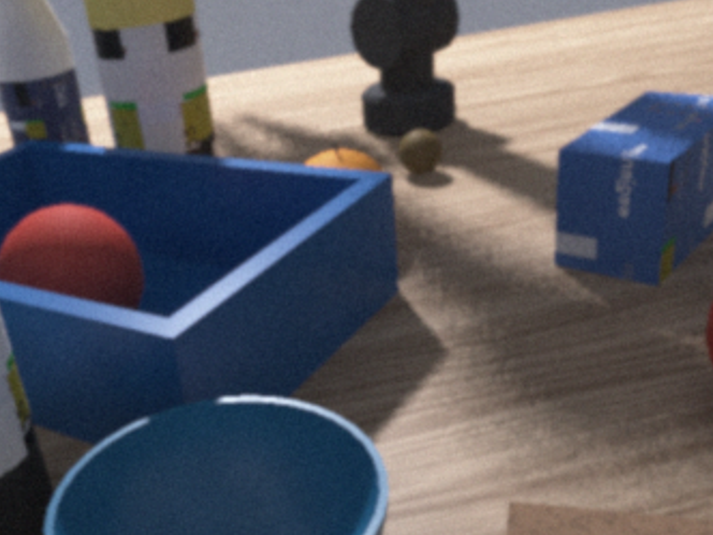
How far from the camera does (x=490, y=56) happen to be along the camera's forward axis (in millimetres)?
1062

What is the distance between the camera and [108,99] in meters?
0.63

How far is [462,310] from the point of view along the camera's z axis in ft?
1.71

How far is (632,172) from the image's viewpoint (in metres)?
0.51

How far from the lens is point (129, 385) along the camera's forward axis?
0.39 metres

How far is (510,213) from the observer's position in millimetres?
644

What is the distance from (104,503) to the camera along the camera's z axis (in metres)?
0.34

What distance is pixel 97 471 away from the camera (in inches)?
13.28

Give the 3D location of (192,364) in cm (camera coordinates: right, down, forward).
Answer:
(-7.0, 4.1, 37.6)

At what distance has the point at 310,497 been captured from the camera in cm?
35.5
